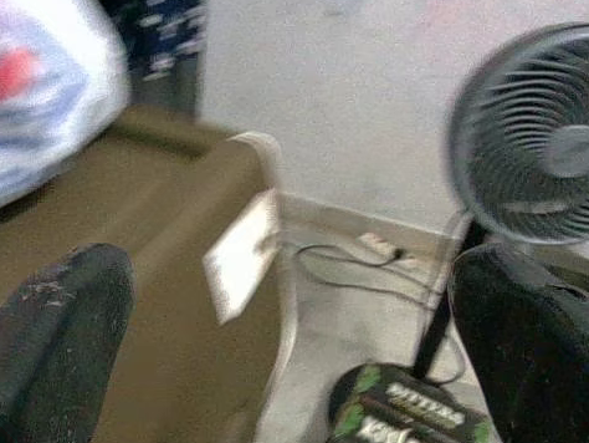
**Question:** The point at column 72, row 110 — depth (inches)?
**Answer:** 10.8 inches from the camera.

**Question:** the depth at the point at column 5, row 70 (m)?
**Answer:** Its depth is about 0.217 meters.

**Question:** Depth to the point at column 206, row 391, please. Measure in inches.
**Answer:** Estimated at 11.1 inches.

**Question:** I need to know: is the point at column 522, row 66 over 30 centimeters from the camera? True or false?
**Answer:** True.

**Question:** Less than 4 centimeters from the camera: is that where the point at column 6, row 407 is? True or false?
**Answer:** False.

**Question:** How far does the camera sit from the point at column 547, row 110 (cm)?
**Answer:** It's 59.8 centimeters away.

